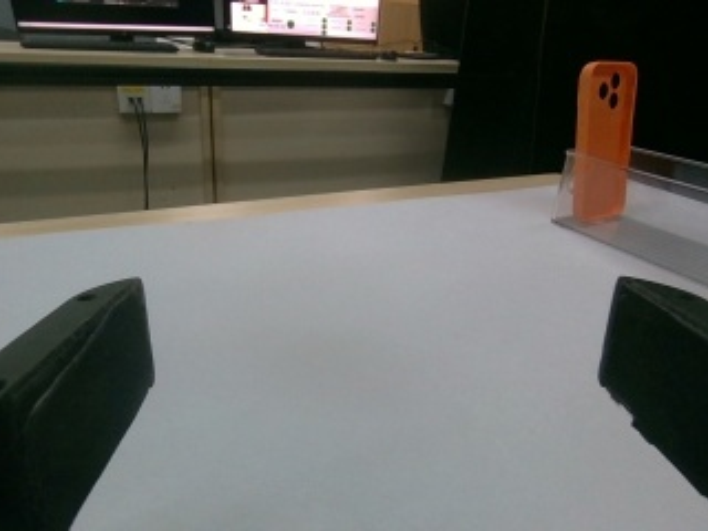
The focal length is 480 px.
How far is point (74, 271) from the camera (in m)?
0.346
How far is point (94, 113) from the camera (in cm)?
131.3
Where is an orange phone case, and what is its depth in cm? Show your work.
Pixel: (609, 78)
Endpoints: (600, 221), (608, 62)
Apparent size = √((608 - 600)² + (221 - 62)²) = 159 px
Actual size ≈ 15.1 cm
Depth = focal length · actual size / apparent size = 480 · 15.1 / 159 = 45.6 cm
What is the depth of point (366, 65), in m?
1.325
